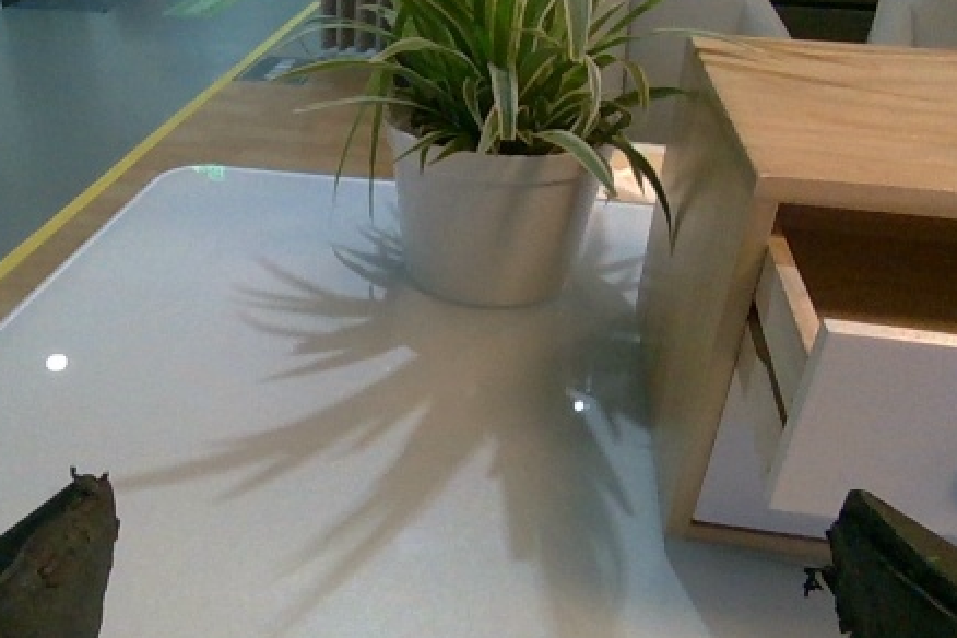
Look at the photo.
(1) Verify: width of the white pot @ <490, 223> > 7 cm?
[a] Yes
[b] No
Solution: [a]
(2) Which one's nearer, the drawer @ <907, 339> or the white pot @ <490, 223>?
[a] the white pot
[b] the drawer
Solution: [b]
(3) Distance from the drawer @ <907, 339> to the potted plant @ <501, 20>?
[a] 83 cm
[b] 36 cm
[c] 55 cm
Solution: [b]
